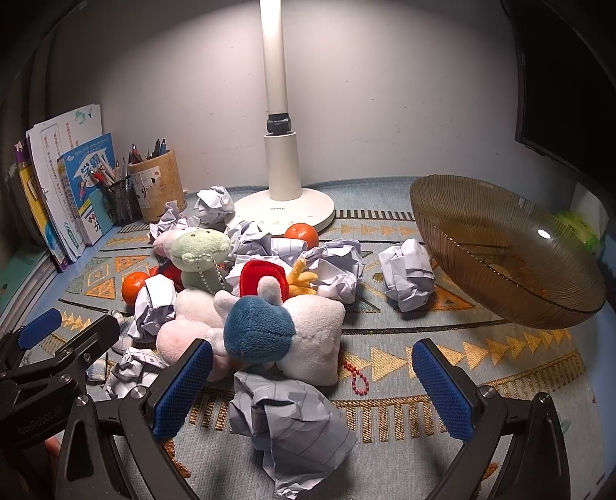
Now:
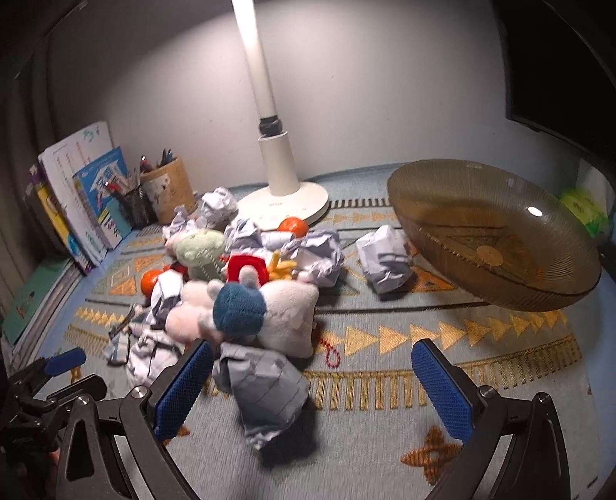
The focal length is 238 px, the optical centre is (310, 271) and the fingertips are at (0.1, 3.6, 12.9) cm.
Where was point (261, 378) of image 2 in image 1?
[309, 424]
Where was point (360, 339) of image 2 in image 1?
[388, 361]
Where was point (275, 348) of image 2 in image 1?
[301, 377]
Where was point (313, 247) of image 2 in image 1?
[336, 257]
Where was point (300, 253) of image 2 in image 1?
[321, 264]
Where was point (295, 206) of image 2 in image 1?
[300, 212]
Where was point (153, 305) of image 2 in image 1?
[137, 315]
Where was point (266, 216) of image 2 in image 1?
[267, 220]
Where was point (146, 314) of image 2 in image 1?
[127, 324]
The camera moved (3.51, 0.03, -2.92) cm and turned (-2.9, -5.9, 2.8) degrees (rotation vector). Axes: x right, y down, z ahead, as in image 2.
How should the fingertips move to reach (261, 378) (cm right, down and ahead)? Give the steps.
Match in image 1: (309, 424)
Lens distortion: too large to triangulate
Depth: about 10.8 cm
Right of the camera: about -2.5 cm
Down from the camera: about 5.4 cm
From the fingertips = (right, down, depth) - fingertips = (-2.5, 5.4, 10.8) - (0.1, 3.6, 12.9) = (-2.6, 1.8, -2.1) cm
Between the fingers? maybe
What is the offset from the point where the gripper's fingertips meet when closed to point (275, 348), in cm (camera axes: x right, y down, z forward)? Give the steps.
Match in image 1: (301, 377)
Lens distortion: small
With the camera's turn undone = (301, 377) rotated by (2.9, 5.9, -2.8) degrees = (330, 363)
Disparity in x = 330 - 275 = 55 px
Pixels from centre = 330 - 310 = 20 px
Depth = (focal length * move right - pixels from centre * move ahead) / disparity = (238 * 3.51 - 20 * (-2.92)) / 55 = (835.38 - (-58.4)) / 55 = 893.78 / 55 = 16.3 cm
Right of the camera: about -2.5 cm
Down from the camera: about 5.5 cm
From the fingertips = (right, down, depth) - fingertips = (-2.5, 5.5, 16.3) - (0.1, 3.6, 12.9) = (-2.6, 1.9, 3.4) cm
Between the fingers? no
